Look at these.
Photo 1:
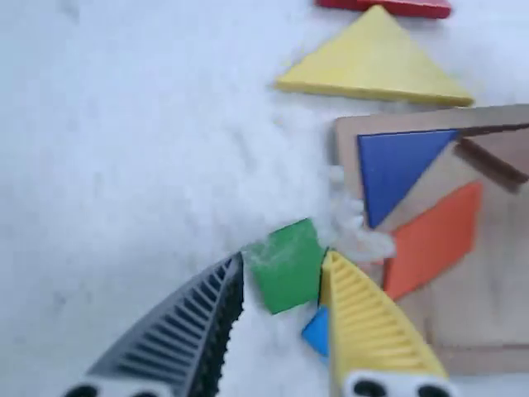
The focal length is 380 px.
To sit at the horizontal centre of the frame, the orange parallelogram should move left.
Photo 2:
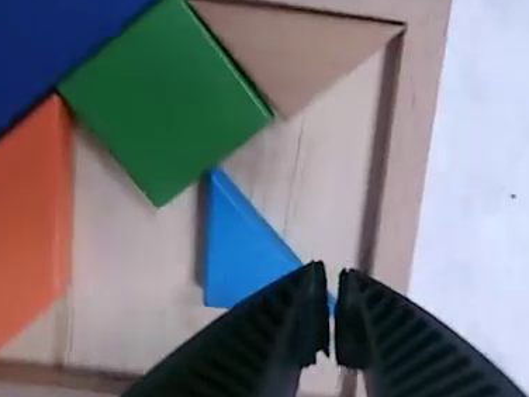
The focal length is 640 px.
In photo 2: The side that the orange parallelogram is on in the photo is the left.
